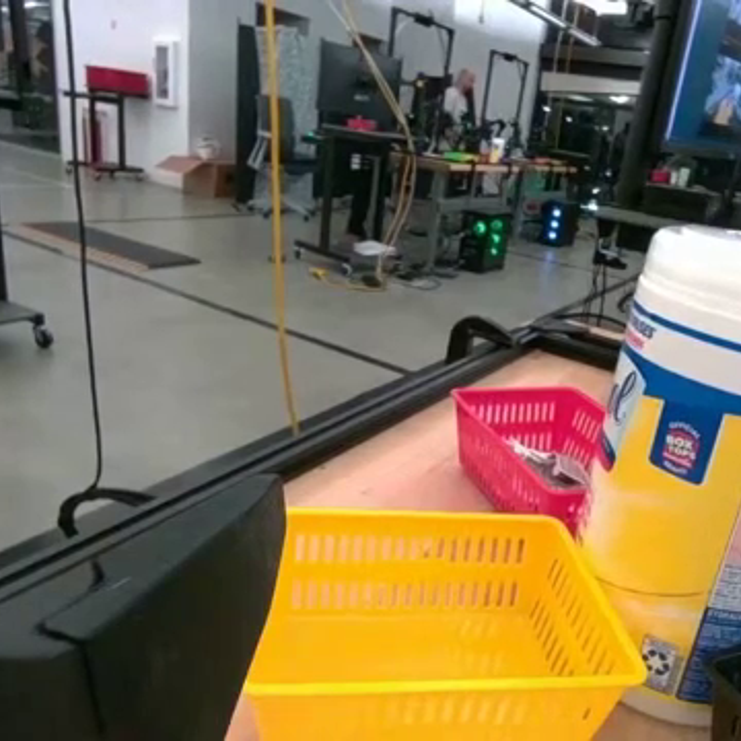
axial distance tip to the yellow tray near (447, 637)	0.168 m
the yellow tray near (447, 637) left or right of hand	left
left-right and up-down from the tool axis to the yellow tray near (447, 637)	0.012 m left, 0.176 m down
